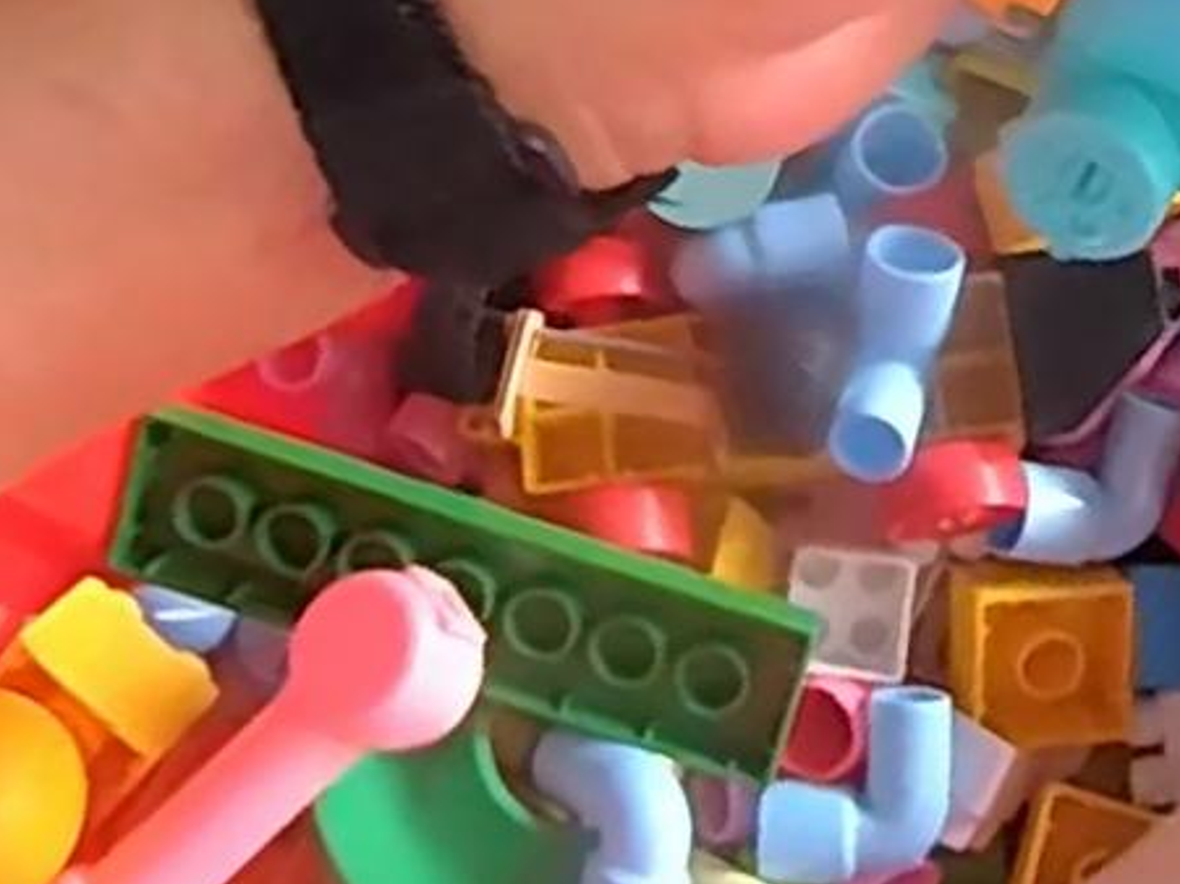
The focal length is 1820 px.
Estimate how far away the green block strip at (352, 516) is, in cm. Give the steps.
Edges: (122, 480), (798, 705)
Physical size ≈ 13.0 cm
Size in the image = √((798 - 122)² + (705 - 480)²) = 712 px
Distance from the camera = focal length × physical size / size in the image = 1820 × 13.0 / 712 = 33.2 cm
